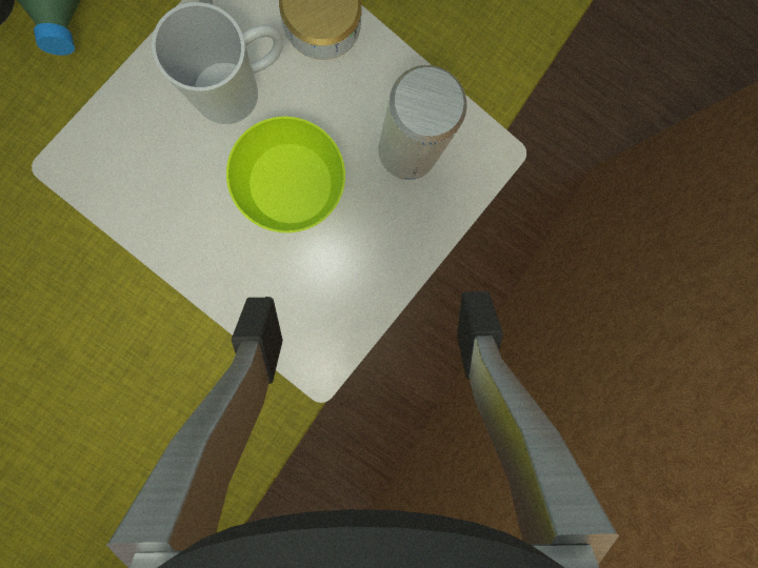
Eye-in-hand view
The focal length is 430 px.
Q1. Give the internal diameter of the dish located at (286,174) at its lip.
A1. 11.2 cm

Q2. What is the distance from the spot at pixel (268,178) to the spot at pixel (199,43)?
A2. 14.3 cm

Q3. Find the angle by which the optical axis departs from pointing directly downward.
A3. 5°

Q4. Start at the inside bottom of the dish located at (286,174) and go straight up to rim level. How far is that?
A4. 3.4 cm

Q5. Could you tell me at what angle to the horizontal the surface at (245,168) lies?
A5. 64°

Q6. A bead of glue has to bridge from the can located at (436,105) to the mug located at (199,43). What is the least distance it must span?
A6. 12.5 cm

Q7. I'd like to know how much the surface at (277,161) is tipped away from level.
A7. 0°

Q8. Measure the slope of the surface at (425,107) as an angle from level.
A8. 0°

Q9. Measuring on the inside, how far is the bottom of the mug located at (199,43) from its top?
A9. 8.3 cm

